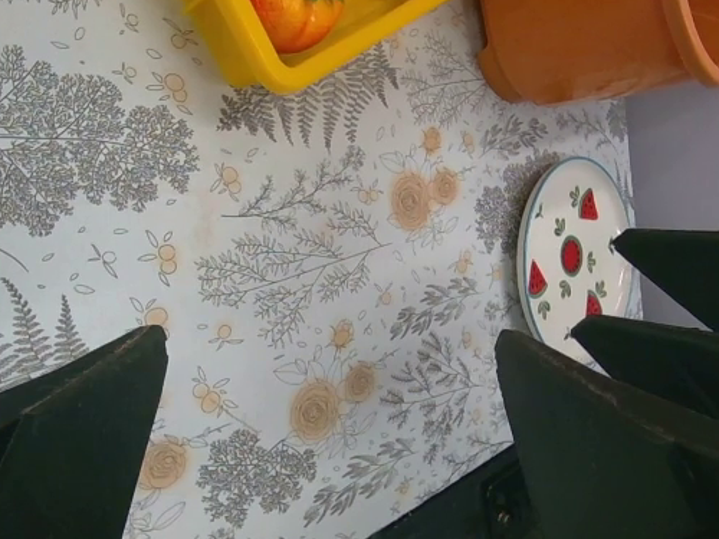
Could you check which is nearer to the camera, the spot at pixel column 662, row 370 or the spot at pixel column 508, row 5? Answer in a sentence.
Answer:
The spot at pixel column 662, row 370 is closest.
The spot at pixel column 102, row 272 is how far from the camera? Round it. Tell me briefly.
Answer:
Approximately 29 centimetres.
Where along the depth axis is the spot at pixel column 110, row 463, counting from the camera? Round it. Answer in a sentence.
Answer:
I'd estimate 11 centimetres.
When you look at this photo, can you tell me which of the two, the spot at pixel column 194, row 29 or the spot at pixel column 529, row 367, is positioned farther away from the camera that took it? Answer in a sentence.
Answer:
The spot at pixel column 194, row 29 lies farther out.
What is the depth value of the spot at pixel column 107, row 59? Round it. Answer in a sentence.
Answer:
It's 29 centimetres away.
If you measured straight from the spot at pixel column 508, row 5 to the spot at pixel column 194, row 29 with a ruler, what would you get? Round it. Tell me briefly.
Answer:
Around 25 centimetres.
